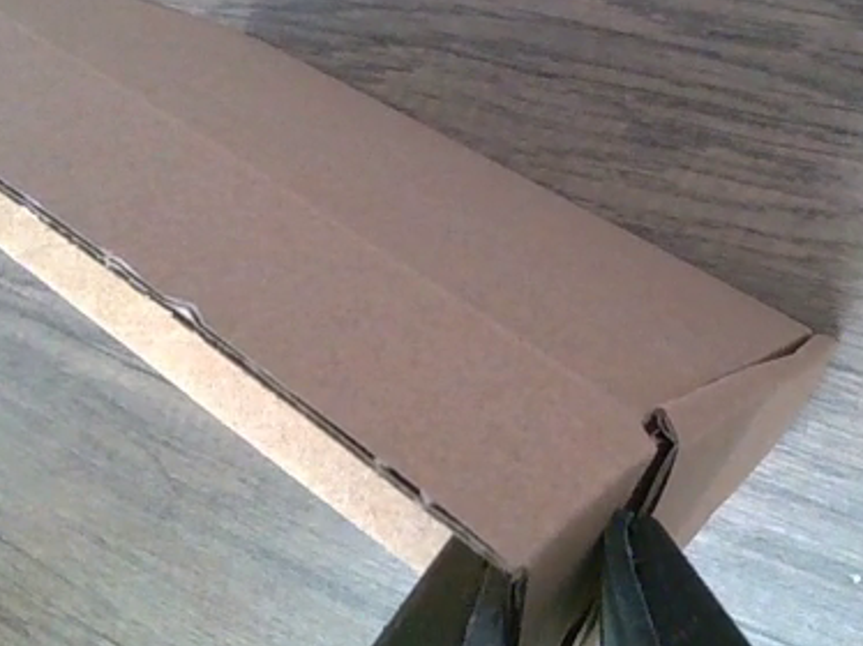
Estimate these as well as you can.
How much lateral travel brings the tool tip in line with the box at (474, 361)?

left 1.0 cm

To have my jaws aim straight at the box at (474, 361), which way in my camera view: up or down?

up

Is the box at (474, 361) beyond where the jaws end up after a 4 cm advance along their pointing direction? Reply YES or NO.

NO

